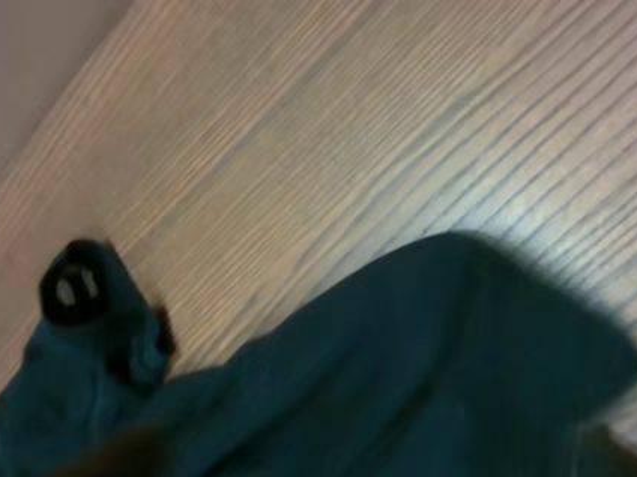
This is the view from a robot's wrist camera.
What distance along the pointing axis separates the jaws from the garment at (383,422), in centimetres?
I'd say 12.4 cm.

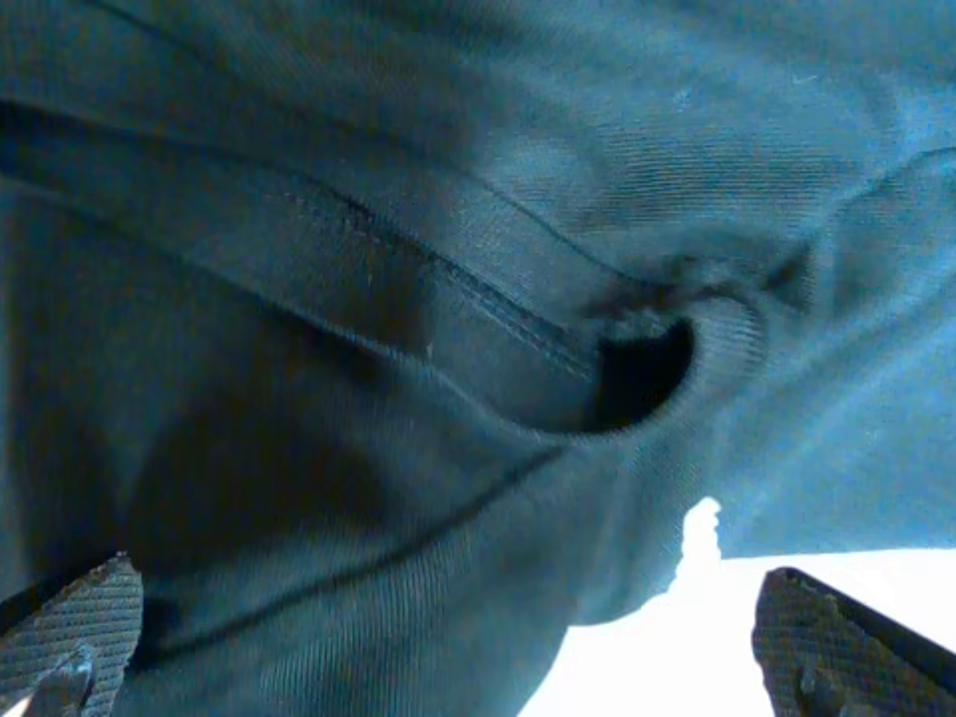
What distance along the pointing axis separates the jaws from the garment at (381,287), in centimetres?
I'd say 6.4 cm.

